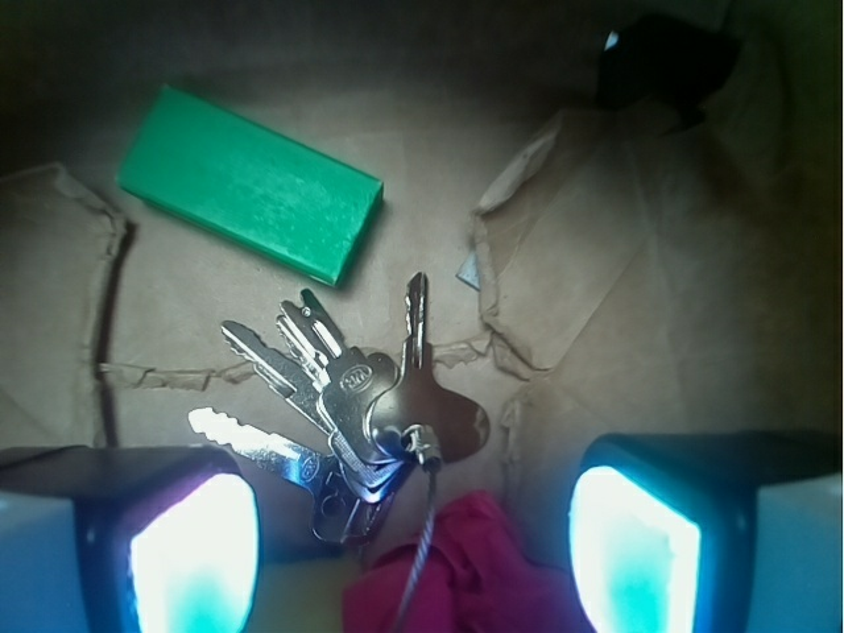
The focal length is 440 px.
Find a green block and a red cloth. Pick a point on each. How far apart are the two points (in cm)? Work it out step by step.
Green block: pixel (218, 170), depth: about 10.5 cm
Red cloth: pixel (479, 586), depth: about 7.9 cm
Difference across the image: about 10.5 cm
Depth difference = 10.5 - 7.9 = 2.6 cm
Distance = sqrt(difference across the image^2 + depth difference^2) = sqrt(10.5^2 + 2.6^2) = 10.8 cm
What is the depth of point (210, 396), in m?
0.111
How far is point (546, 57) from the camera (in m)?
0.122
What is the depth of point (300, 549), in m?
0.109
